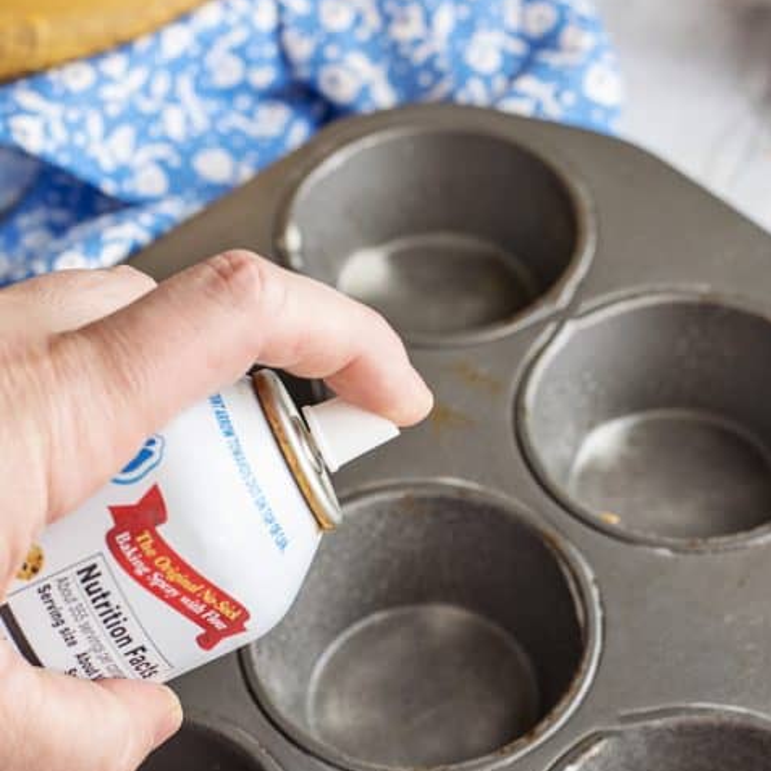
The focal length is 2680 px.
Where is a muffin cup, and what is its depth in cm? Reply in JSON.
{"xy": [429, 636], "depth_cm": 63.7}
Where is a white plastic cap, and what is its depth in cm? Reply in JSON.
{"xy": [346, 430], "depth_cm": 54.9}
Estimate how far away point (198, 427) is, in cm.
52.4
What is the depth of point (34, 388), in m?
0.49
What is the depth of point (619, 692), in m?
0.57
